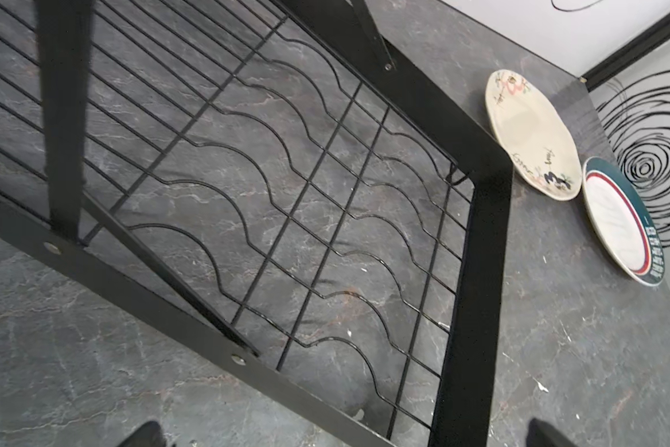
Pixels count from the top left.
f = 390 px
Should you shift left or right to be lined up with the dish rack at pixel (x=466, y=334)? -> right
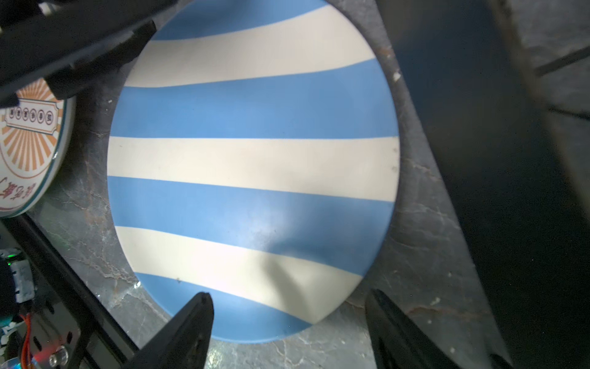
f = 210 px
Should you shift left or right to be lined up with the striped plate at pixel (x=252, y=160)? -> left
